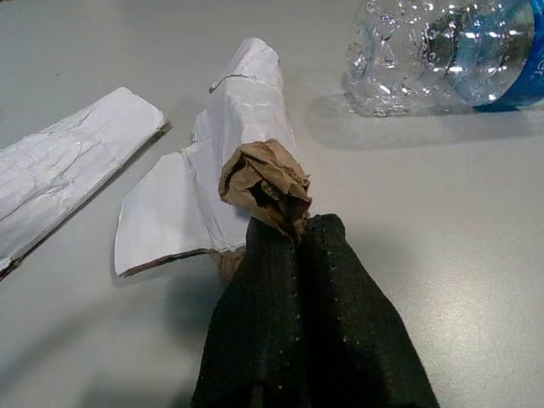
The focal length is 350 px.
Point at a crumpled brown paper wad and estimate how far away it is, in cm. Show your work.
Position in the image: (265, 180)
Opposite edges: (229, 159), (311, 204)
Apparent size = √((311 - 229)² + (204 - 159)²) = 94 px
Real size ≈ 2.2 cm
Distance = focal length × real size / apparent size = 350 × 2.2 / 94 = 8.2 cm
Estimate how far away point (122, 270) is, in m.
0.11
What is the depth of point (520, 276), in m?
0.11
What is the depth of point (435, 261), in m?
0.12
